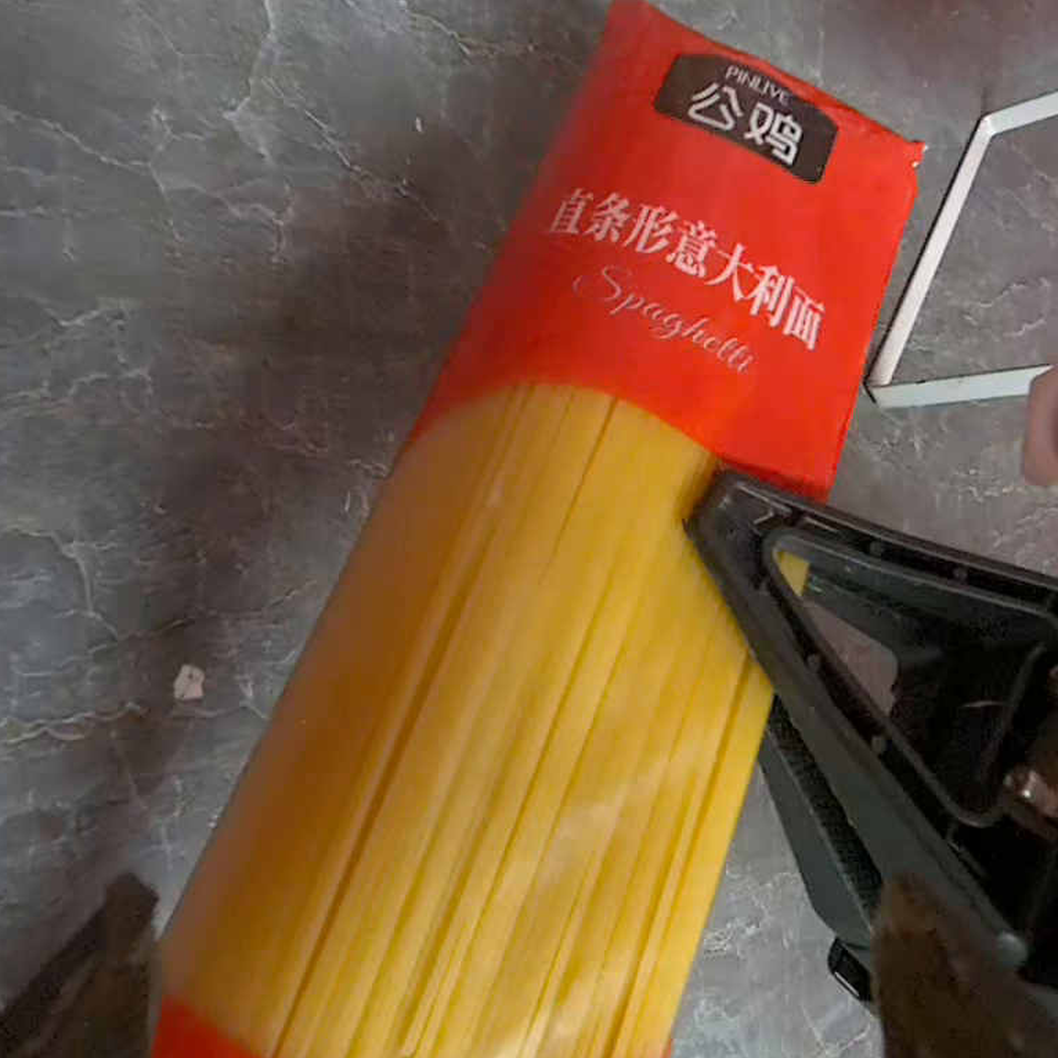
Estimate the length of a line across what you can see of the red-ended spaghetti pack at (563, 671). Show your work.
Actual size ≈ 7.9 cm
Opposite edges: (328, 604), (761, 729)
Apparent size = sqrt((761 - 328)^2 + (729 - 604)^2) = 451 px
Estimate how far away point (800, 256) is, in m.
0.196
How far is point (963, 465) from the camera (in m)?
0.455
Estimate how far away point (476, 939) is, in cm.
14.0
